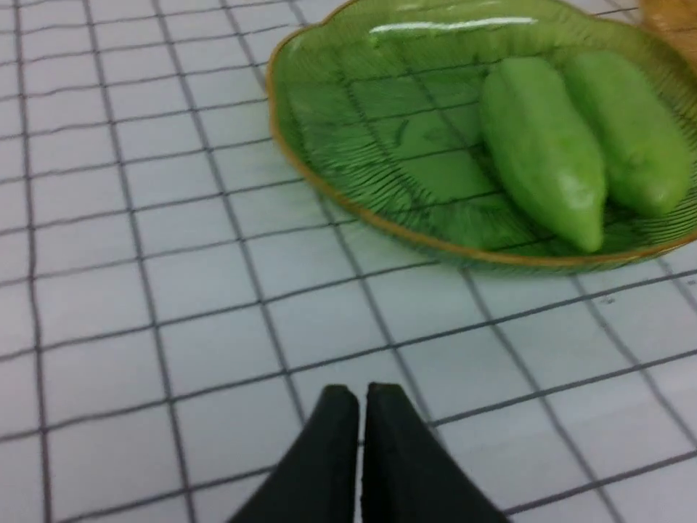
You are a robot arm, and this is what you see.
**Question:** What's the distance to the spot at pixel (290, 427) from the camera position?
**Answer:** 25.2 cm

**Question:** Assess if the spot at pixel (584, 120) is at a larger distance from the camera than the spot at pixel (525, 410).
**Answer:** yes

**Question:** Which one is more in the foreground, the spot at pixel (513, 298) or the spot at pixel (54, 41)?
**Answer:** the spot at pixel (513, 298)

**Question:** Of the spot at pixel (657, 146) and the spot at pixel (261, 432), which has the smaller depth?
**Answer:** the spot at pixel (261, 432)

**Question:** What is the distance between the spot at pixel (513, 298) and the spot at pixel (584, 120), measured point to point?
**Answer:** 11.0 cm

